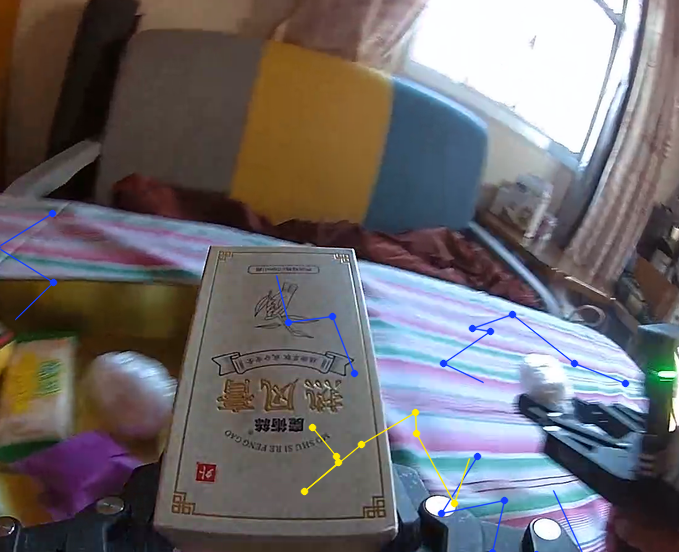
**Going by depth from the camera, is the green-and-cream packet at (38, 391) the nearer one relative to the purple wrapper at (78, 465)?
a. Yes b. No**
b

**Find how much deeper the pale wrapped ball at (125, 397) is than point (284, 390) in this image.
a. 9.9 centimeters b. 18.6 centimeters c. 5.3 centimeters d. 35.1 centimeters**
a

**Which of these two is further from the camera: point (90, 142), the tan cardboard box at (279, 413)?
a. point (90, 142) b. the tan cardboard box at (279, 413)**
a

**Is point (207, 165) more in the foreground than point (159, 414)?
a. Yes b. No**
b

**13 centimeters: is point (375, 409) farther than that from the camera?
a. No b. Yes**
a

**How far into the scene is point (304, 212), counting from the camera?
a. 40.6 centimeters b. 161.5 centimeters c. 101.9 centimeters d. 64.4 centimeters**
c

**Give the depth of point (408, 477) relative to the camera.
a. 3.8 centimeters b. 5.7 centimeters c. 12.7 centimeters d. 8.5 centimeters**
d

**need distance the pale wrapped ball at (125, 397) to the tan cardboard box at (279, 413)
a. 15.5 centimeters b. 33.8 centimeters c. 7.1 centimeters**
a

